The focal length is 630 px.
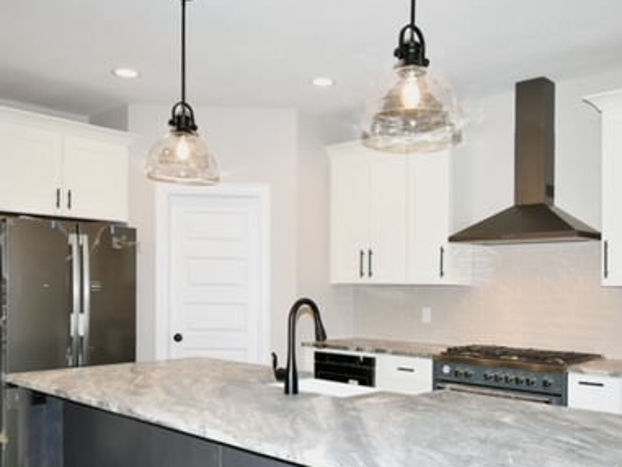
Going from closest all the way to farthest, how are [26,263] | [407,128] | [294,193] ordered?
[407,128], [26,263], [294,193]

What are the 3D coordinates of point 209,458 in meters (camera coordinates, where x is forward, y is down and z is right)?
(2.16, 0.77, -0.34)

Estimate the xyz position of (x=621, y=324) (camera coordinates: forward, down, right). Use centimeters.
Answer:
(383, 57, 195)

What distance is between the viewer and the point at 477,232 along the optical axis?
163 inches

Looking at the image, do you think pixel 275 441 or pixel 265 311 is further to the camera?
pixel 265 311

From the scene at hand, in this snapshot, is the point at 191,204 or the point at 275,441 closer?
the point at 275,441

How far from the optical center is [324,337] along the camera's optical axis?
2426 mm

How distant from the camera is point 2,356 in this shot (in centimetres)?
417

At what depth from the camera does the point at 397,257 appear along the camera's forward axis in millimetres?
4684

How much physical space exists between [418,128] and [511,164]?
241 cm

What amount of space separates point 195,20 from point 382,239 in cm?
212

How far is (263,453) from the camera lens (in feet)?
5.58

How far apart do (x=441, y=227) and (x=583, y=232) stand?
3.39ft

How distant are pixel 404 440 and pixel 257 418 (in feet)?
1.71

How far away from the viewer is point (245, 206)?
16.6ft

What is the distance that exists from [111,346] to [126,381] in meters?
1.89

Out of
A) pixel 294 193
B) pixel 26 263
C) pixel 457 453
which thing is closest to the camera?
pixel 457 453

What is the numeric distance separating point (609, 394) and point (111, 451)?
2.51 metres

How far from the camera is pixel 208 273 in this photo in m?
5.04

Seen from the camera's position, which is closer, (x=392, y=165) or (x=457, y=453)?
(x=457, y=453)

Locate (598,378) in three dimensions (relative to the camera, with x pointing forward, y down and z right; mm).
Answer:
(3319, 786, 1566)

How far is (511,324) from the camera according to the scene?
14.2 ft

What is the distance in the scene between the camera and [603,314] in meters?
3.91
